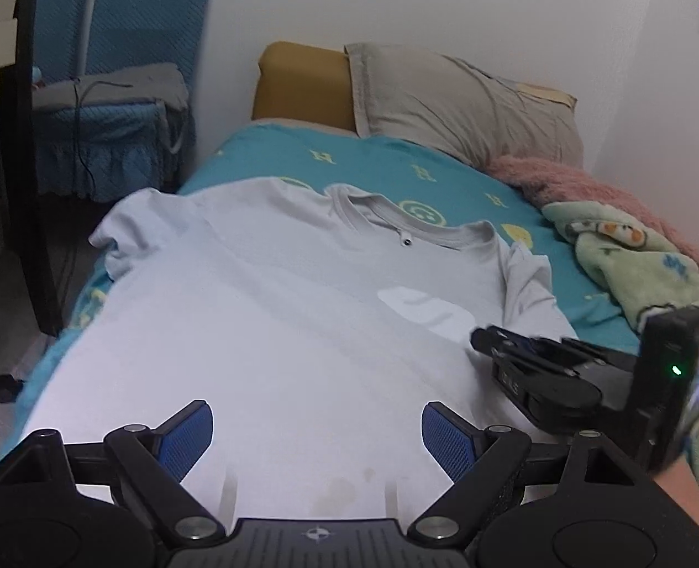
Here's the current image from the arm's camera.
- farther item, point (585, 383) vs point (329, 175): Point (329, 175)
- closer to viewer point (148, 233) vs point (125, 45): Point (148, 233)
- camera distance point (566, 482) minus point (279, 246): -334 millimetres
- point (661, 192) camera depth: 885 millimetres
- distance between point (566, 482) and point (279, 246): 361 millimetres
